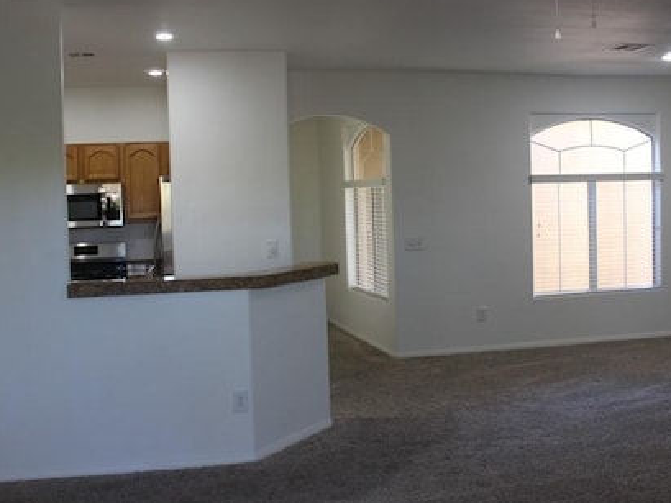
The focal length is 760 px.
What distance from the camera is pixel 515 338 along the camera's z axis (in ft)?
23.3

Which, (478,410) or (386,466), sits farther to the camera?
(478,410)

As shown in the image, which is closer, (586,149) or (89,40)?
(89,40)

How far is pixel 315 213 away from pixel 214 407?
510cm

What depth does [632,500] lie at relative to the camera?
3494 mm

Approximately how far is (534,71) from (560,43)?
4.20ft

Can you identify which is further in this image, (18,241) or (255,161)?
(255,161)

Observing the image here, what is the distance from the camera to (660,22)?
4.95 m

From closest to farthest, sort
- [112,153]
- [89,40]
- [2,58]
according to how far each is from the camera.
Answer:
[2,58]
[89,40]
[112,153]

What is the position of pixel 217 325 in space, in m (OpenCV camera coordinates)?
(-0.64, 0.40, 4.11)

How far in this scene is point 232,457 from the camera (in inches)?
164

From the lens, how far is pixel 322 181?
8921 mm

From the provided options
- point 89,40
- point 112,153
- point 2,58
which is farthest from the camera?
point 112,153

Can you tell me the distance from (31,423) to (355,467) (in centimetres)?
172

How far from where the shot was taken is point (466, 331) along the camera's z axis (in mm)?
6942

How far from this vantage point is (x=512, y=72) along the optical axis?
687 cm

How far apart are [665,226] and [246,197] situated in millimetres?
4425

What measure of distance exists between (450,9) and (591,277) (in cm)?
392

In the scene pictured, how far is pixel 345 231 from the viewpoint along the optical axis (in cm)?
816

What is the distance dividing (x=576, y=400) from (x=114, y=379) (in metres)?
3.11

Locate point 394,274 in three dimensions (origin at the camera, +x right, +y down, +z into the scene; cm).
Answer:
(52, 20, 672)

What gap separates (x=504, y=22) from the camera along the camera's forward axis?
4.76 metres

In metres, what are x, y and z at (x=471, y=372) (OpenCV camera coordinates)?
(1.09, 0.98, 6.16)
